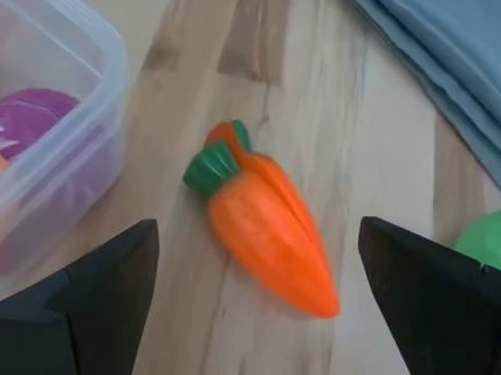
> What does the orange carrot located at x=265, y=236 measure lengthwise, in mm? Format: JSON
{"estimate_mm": 89}
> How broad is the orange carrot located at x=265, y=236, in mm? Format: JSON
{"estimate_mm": 31}
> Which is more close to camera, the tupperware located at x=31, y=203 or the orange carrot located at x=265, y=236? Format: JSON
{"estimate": "tupperware"}
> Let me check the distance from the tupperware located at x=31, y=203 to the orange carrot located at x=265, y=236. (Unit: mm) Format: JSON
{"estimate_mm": 88}
